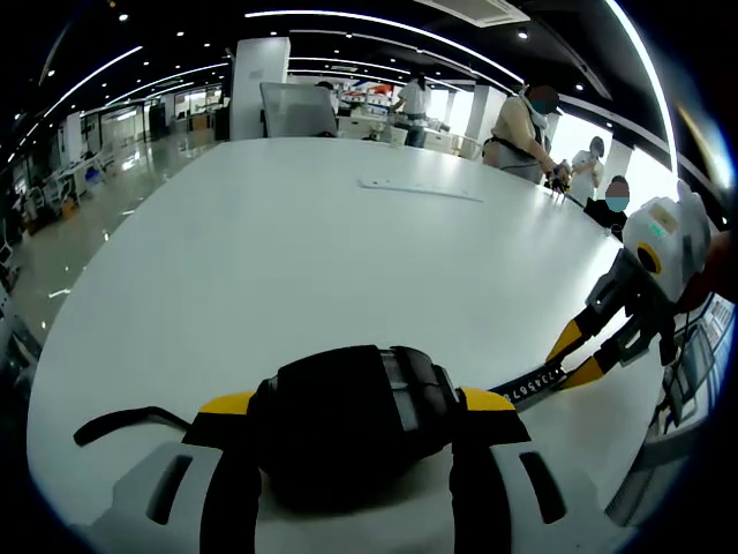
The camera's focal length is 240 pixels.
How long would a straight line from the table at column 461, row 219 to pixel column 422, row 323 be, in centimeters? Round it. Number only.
27
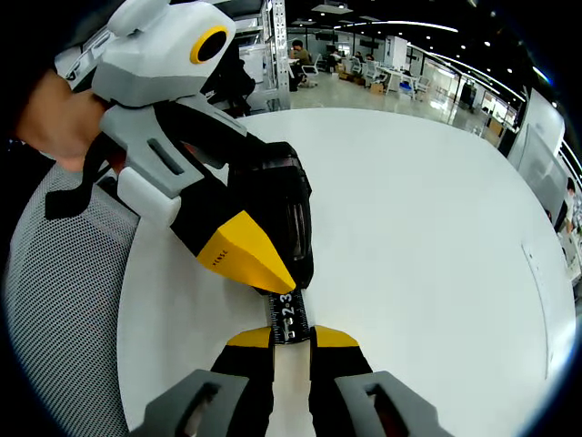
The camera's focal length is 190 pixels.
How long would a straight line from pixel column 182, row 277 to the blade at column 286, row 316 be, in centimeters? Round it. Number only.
11
